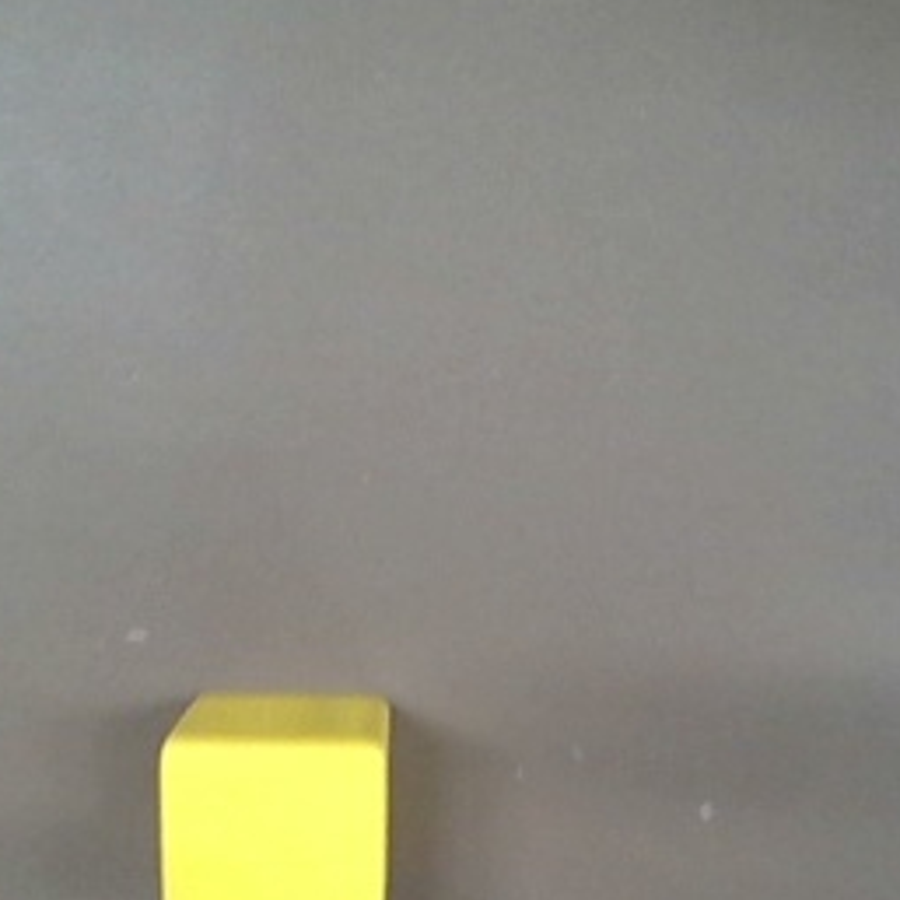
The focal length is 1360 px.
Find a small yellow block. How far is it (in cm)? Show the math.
Pixel: (274, 779)
Edge pixels: (162, 824), (386, 824)
Size in pixels = 386 - 162 = 224 px
Real size: about 5.0 cm
Depth = focal length * real size / size in pixels = 1360 * 5.0 / 224 = 30.4 cm
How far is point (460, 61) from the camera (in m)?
0.32
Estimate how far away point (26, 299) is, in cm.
32.9
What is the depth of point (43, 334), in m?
0.33
